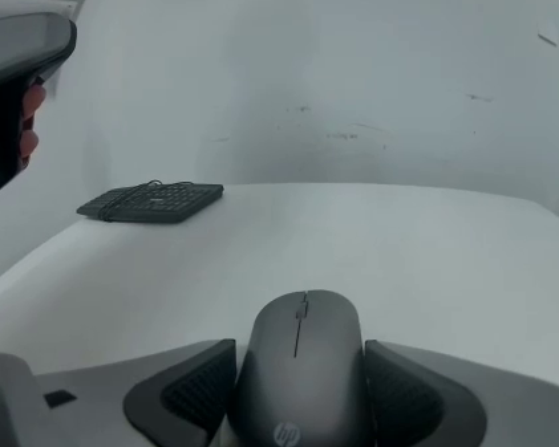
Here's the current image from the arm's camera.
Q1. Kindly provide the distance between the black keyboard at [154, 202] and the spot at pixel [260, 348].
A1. 378 millimetres

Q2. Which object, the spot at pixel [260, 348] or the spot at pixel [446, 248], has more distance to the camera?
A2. the spot at pixel [446, 248]

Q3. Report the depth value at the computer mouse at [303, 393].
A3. 60 millimetres

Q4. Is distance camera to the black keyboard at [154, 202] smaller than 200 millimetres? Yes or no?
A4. no

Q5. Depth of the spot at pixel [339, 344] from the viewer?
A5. 79 millimetres

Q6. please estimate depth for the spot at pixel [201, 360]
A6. 62 millimetres

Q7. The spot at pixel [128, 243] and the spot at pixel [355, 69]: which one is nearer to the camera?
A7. the spot at pixel [128, 243]

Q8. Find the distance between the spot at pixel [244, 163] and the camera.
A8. 666 millimetres

